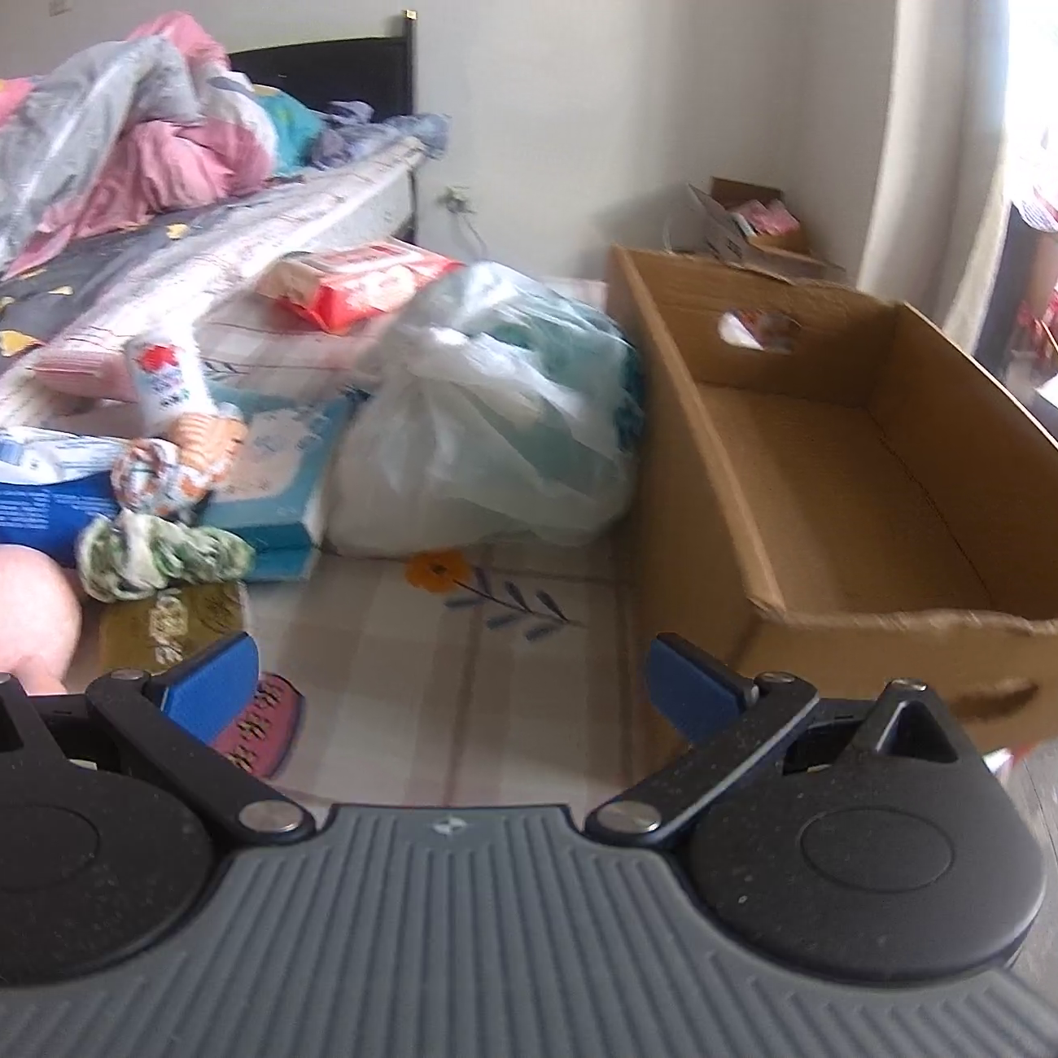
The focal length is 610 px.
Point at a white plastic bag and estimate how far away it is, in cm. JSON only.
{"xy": [502, 420], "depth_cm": 29.6}
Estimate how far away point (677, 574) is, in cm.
22.6
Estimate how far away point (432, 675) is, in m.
0.273
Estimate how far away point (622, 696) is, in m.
0.263
